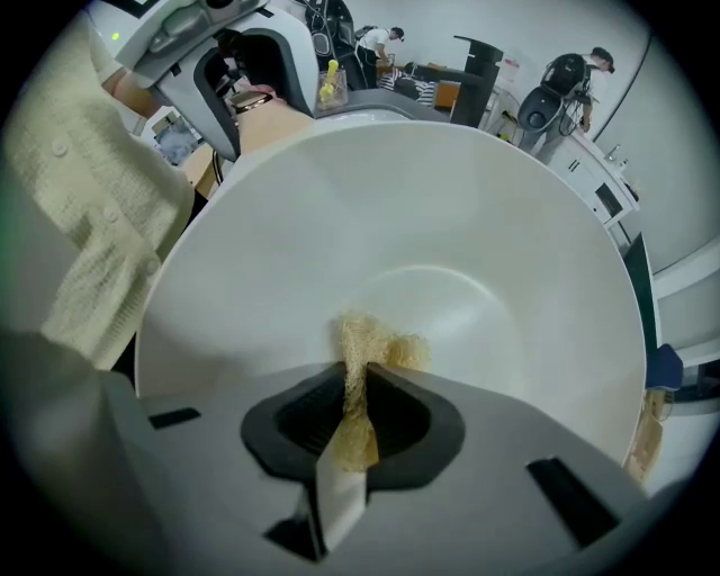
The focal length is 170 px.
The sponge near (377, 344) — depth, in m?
About 0.111 meters from the camera.
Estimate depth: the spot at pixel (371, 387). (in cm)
Its depth is about 9.3 centimeters.
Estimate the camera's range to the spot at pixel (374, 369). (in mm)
The depth is 95 millimeters.
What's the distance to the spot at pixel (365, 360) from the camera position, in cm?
Estimated at 10.4 centimeters.
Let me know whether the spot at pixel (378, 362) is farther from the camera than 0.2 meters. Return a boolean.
false
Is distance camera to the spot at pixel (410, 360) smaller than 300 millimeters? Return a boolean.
true
